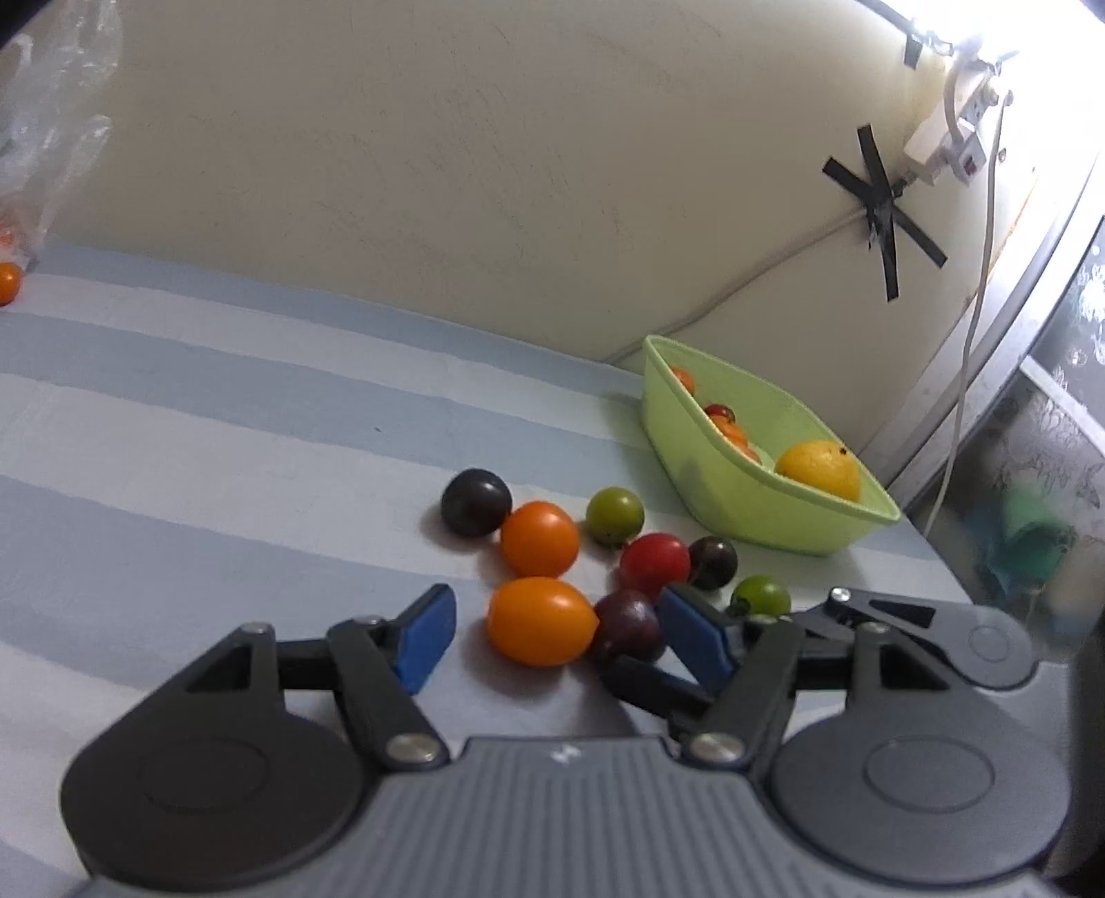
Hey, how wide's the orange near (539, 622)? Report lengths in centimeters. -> I'd estimate 3.4 centimeters.
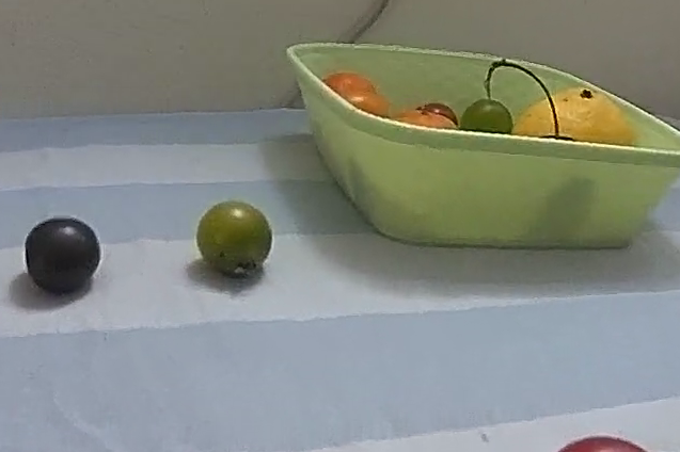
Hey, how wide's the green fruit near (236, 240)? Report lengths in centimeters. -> I'd estimate 2.6 centimeters.
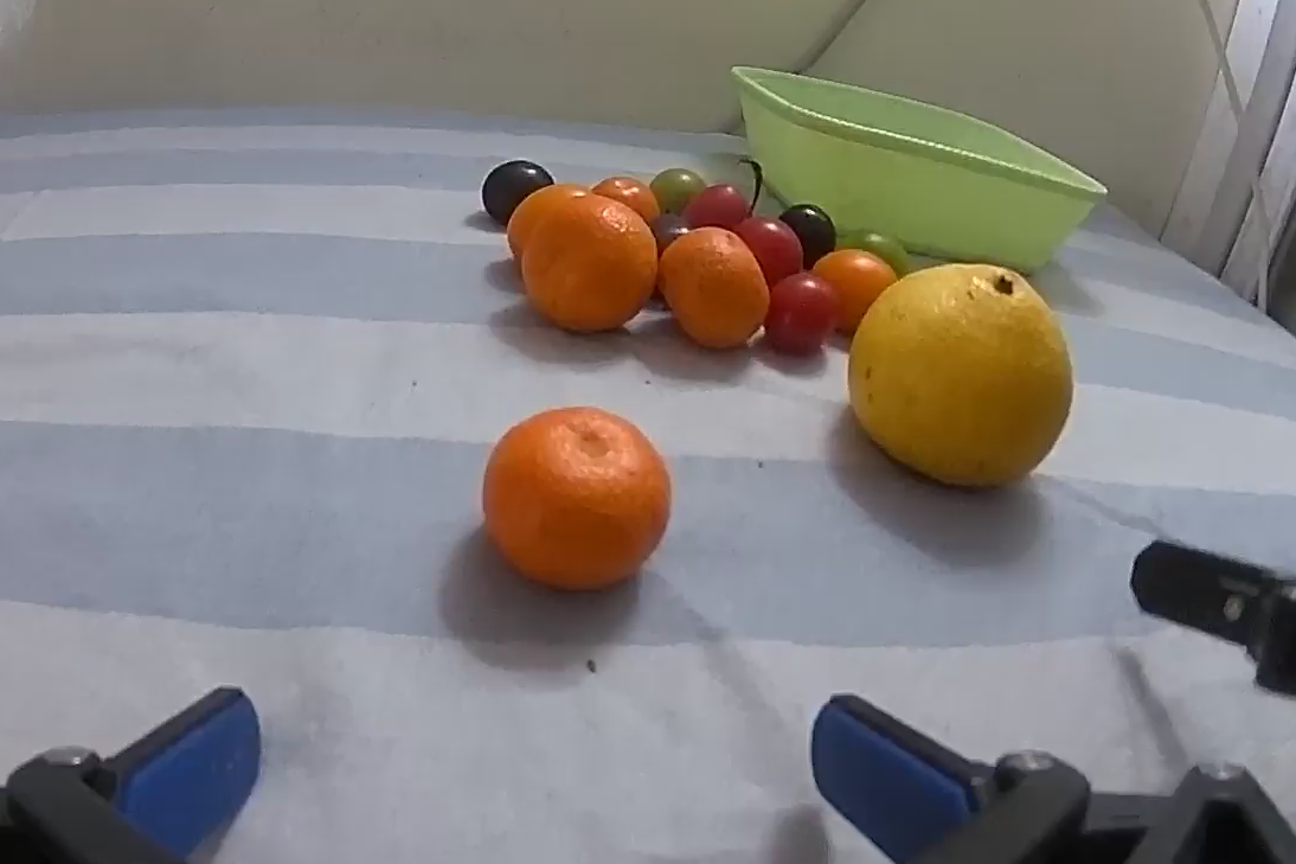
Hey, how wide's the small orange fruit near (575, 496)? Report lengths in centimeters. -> I'd estimate 3.7 centimeters.
